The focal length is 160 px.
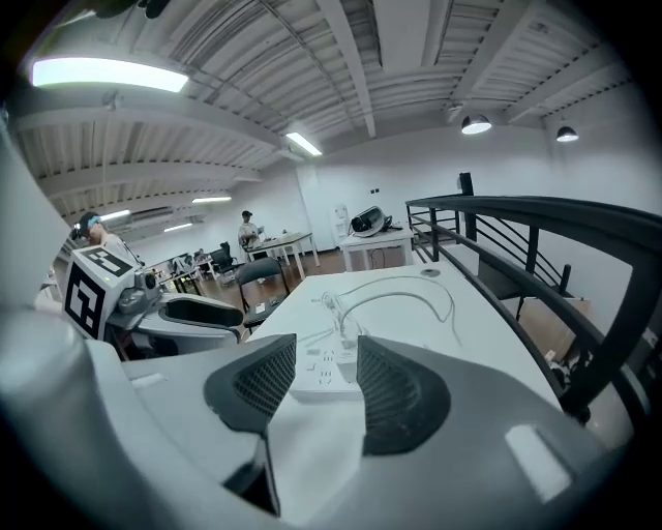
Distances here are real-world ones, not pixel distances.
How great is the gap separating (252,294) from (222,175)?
285.6 centimetres

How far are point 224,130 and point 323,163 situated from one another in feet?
8.177

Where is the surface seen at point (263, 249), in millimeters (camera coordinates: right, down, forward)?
(-1211, -201, 2785)

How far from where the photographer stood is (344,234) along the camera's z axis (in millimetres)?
3895

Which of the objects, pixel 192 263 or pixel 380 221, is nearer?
pixel 380 221

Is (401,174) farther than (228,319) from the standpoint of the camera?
Yes

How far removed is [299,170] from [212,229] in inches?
174.78

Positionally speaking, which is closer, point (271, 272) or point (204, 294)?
point (271, 272)

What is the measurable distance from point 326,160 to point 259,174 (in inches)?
81.06

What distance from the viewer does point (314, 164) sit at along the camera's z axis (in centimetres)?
363.8

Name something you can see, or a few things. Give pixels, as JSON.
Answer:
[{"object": "charger", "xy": [347, 361]}]

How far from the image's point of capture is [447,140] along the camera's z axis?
2.398m

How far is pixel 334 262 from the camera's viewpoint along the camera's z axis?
3.379 metres

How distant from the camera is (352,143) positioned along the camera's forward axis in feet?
10.420

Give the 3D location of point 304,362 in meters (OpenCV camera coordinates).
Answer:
(-0.046, 0.198, 0.270)

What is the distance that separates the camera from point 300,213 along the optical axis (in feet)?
13.717

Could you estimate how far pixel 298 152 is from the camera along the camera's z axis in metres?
3.158

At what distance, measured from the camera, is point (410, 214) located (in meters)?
2.270
